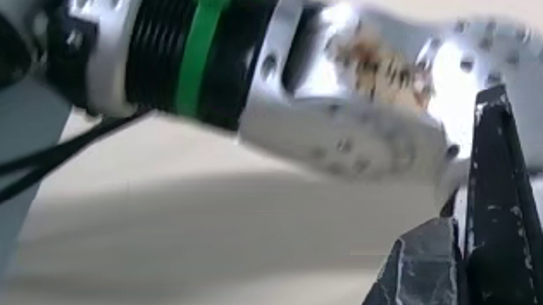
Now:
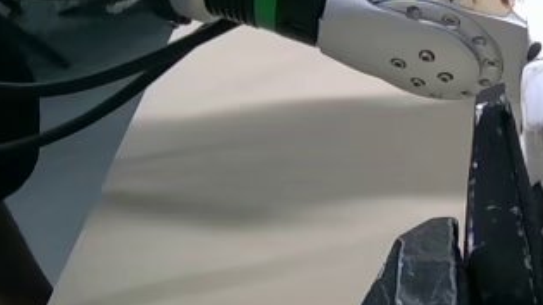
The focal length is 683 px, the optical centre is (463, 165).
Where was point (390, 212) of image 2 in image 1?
[308, 290]
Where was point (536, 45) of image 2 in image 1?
[455, 147]
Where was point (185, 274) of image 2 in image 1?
out of view
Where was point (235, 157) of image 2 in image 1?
[149, 233]
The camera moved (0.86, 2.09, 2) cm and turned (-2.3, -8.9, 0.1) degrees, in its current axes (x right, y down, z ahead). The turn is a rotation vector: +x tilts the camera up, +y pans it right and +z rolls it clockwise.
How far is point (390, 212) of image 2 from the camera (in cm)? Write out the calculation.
Match in image 1: (308, 290)
Lens distortion: small
Without the rotation = (308, 290) rotated by (2.3, 8.9, -0.1) degrees = (417, 260)
Parallax in y = 260 - 212 = 48 px
Pixels from centre = 260 - 165 = 95 px
Depth = (focal length · move down - pixels from centre · move ahead) / parallax = (683 · 2.09 - 95 · 2) / 48 = (1427.47 - 190) / 48 = 1237.47 / 48 = 25.8 cm
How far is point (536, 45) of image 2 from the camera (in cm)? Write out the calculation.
Match in image 1: (455, 147)
Lens distortion: small
Without the rotation = (455, 147) rotated by (2.3, 8.9, -0.1) degrees = (562, 119)
Parallax in y = 119 - 45 = 74 px
Pixels from centre = 119 - 165 = -46 px
Depth = (focal length · move down - pixels from centre · move ahead) / parallax = (683 · 2.09 - (-46) · 2) / 74 = (1427.47 - (-92)) / 74 = 1519.47 / 74 = 20.5 cm
